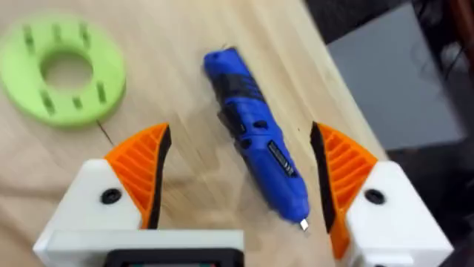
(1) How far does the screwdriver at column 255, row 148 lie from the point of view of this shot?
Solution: Roughly 27 cm.
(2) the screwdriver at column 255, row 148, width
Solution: Something like 5 cm.
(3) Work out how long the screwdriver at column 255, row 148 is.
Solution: About 20 cm.
